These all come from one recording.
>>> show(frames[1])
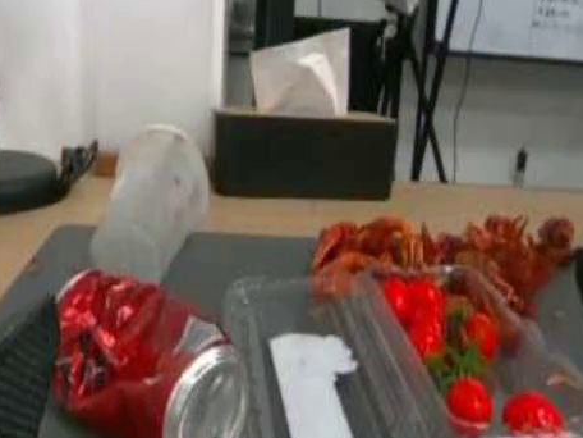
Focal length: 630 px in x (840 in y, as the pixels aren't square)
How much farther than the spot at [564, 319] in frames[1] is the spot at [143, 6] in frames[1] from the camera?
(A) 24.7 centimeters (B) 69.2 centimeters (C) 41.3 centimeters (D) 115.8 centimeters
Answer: A
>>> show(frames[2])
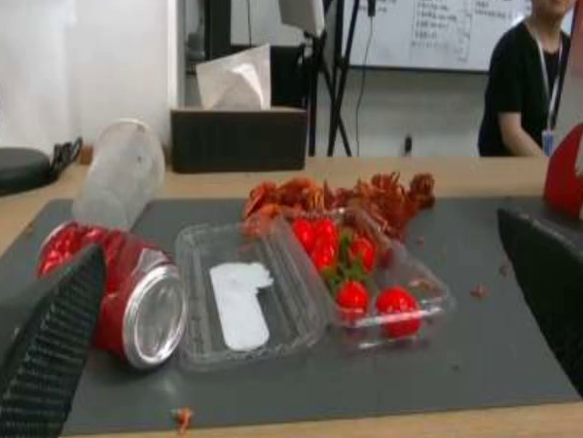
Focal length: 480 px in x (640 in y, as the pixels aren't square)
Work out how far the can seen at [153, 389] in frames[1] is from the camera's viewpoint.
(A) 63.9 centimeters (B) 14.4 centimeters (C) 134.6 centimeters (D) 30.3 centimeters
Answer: D
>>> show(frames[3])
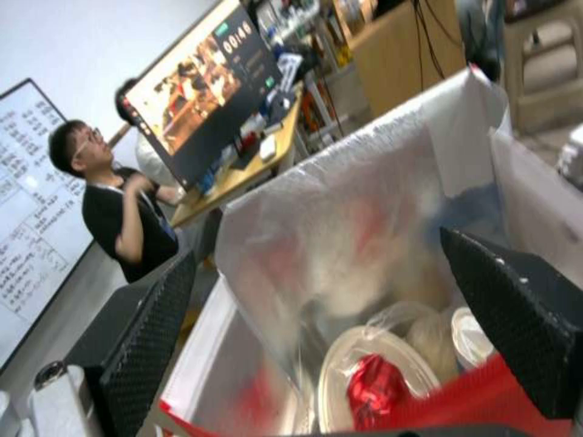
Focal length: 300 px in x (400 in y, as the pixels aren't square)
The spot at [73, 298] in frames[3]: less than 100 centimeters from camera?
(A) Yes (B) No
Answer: B
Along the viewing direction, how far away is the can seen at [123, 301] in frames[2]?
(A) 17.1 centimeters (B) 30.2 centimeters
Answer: B
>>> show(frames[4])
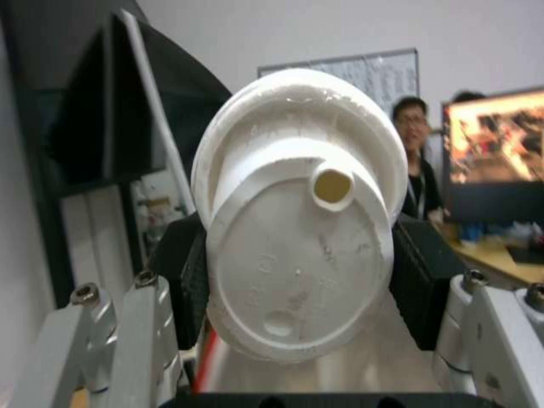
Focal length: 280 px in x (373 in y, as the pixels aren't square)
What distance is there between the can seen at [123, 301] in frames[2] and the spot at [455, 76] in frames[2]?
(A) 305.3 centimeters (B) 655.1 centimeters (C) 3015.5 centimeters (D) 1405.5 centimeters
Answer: A
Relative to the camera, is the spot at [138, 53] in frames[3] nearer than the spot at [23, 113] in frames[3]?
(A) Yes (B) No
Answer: B
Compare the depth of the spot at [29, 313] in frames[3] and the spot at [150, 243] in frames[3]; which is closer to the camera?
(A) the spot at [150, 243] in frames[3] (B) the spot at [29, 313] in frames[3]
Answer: A
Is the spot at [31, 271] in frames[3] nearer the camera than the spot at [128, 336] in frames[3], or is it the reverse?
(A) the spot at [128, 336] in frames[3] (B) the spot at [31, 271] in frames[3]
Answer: A
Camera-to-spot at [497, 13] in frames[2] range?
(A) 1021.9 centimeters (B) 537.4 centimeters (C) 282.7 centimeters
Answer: C
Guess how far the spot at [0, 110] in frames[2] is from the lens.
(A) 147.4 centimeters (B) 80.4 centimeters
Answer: B
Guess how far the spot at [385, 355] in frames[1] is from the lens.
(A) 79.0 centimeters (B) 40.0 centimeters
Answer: B
